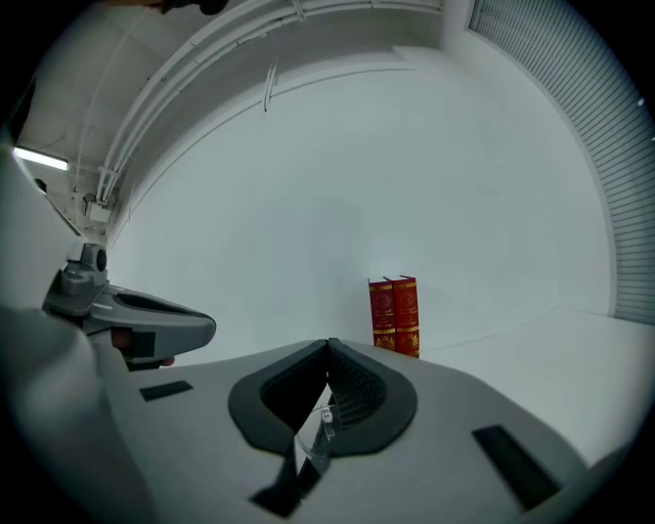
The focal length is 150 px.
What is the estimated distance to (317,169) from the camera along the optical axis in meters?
0.54

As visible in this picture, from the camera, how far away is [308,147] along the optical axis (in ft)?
1.81

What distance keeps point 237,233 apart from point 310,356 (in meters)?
0.67

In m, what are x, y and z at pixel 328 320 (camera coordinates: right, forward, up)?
(0.003, 0.502, -0.195)

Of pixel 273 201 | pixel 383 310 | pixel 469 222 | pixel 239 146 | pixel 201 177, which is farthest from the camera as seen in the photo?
pixel 201 177

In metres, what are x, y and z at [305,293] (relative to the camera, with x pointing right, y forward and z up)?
(-0.075, 0.525, -0.104)

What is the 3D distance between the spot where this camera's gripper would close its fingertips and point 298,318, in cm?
45.5

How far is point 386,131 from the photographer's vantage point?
480 millimetres

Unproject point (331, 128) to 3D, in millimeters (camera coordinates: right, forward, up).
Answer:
(17, 534, 572)

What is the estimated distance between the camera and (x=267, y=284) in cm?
56.1

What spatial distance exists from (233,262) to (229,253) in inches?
1.95

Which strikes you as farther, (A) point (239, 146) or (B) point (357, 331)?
(A) point (239, 146)

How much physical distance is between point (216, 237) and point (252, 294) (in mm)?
341

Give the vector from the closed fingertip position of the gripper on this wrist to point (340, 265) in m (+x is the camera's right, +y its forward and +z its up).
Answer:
(0.050, 0.395, 0.045)

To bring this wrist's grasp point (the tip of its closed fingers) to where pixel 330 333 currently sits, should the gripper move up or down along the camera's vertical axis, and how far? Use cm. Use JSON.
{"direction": "down", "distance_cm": 18.5}

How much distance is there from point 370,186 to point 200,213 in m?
0.87

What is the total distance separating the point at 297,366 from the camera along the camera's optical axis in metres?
0.07

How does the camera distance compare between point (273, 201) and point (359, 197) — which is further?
point (273, 201)

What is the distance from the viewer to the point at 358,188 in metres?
0.50

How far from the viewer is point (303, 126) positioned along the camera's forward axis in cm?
56.6

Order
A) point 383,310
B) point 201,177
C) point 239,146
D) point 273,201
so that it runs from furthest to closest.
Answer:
point 201,177, point 239,146, point 273,201, point 383,310

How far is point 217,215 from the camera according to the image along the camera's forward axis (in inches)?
25.51

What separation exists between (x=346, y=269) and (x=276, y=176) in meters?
0.48

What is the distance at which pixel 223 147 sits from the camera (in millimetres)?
686

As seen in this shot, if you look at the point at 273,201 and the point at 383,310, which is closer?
the point at 383,310

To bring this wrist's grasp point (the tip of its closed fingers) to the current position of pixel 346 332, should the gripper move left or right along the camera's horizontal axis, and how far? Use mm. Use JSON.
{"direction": "right", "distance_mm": 71}

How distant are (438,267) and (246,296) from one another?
71.2 cm
